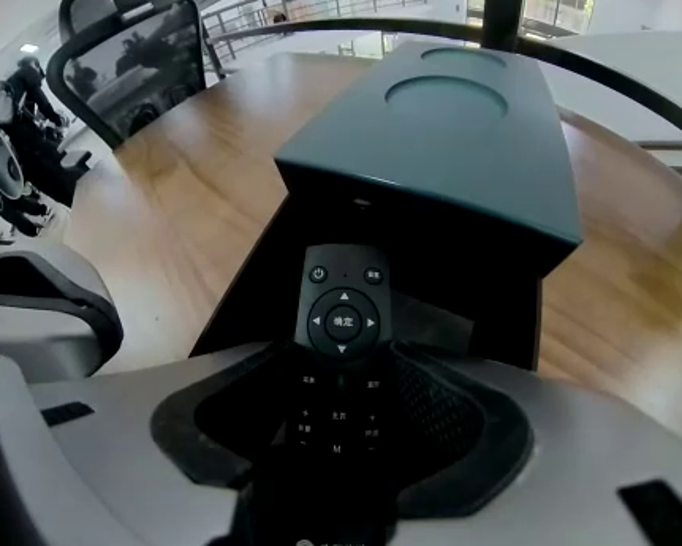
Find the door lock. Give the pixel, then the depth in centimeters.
No door lock in this image.
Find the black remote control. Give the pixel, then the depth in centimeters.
(342, 360), 10.2 centimeters
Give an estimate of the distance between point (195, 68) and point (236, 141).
About 68.7 centimeters.
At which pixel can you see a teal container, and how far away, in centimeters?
(450, 146), 9.8 centimeters
